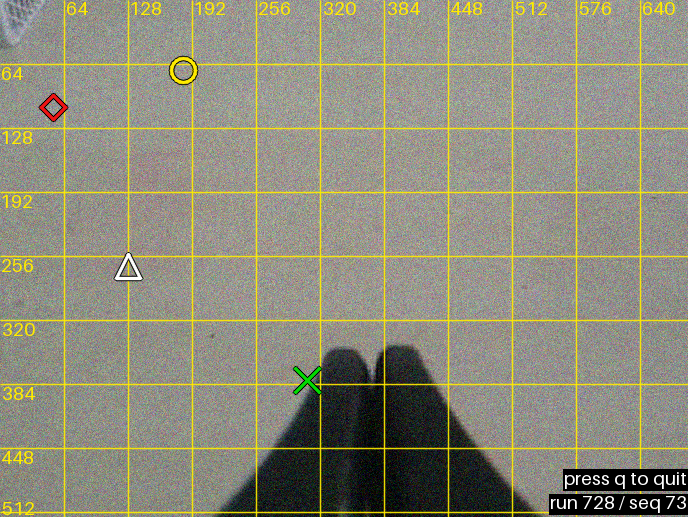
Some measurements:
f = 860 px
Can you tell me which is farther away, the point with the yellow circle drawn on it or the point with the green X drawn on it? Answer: point with the yellow circle drawn on it
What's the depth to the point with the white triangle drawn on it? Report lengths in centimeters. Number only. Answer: 41
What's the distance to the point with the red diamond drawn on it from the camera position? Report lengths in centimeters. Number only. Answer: 53
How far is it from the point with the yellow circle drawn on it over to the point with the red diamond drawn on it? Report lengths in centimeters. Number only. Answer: 8
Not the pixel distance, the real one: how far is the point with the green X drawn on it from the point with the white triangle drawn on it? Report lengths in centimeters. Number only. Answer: 11
